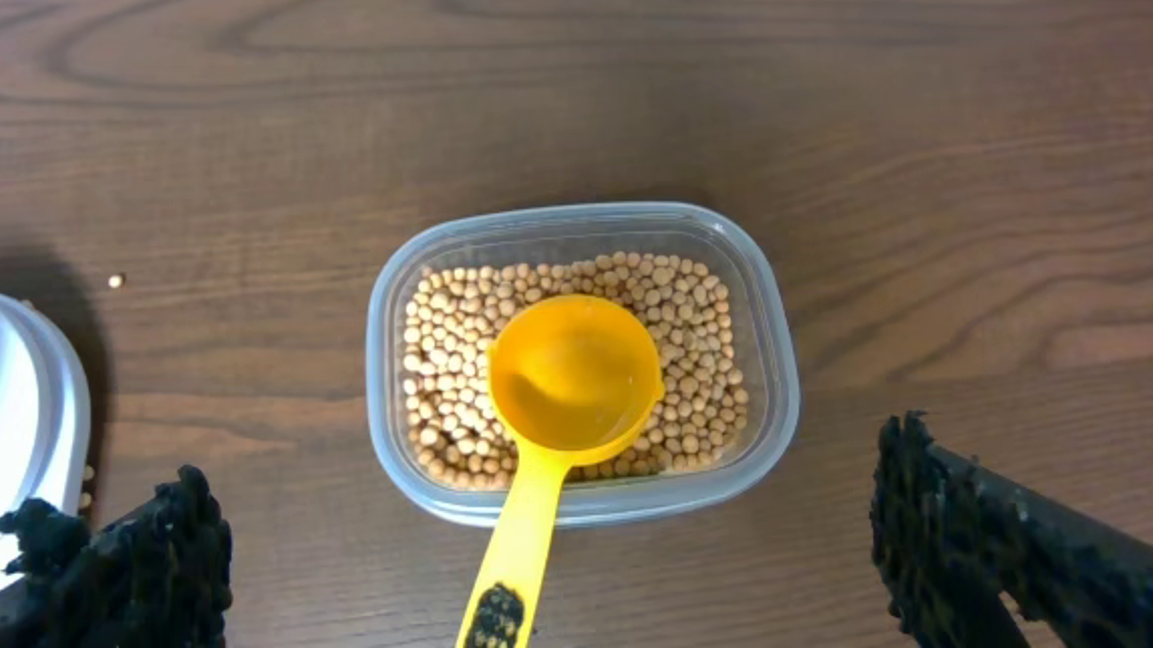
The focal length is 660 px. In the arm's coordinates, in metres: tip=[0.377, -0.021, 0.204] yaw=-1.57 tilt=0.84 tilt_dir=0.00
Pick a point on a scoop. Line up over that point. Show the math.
Scoop: pixel (576, 377)
Spot straight below the gripper: (528, 545)
Gap right in the picture ~ 0.019 m
Gap up in the picture ~ 0.061 m
Picture right, in the arm's axes = (cos(yaw), sin(yaw)) = (cos(-1.57), sin(-1.57)) = (0.001, -1.000)
Picture up, in the arm's axes = (-sin(yaw), cos(yaw)) = (1.000, 0.001)
Move = gap right * picture right + gap up * picture up = 0.019 * (0.001, -1.000) + 0.061 * (1.000, 0.001) = (0.061, -0.019) m
New position = tip + move = (0.377, -0.021) + (0.061, -0.019) = (0.438, -0.040) m
Length of the move = sqrt(0.061**2 + (-0.019)**2) = 0.064 m
Lined up to begin with (within 0.02 m)? 0.064 >= 0.02, so no
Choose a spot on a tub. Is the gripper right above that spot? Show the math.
Tub: pixel (773, 355)
Spot straight below the gripper: (528, 545)
Gap right in the picture ~ 0.094 m
Gap up in the picture ~ 0.068 m
Picture right, in the arm's axes = (cos(yaw), sin(yaw)) = (cos(-1.57), sin(-1.57)) = (0.001, -1.000)
Picture up, in the arm's axes = (-sin(yaw), cos(yaw)) = (1.000, 0.001)
Move = gap right * picture right + gap up * picture up = 0.094 * (0.001, -1.000) + 0.068 * (1.000, 0.001) = (0.068, -0.094) m
New position = tip + move = (0.377, -0.021) + (0.068, -0.094) = (0.445, -0.115) m
Length of the move = sqrt(0.068**2 + (-0.094)**2) = 0.116 m
Lined up (within 0.02 m)? 0.116 >= 0.02, so no
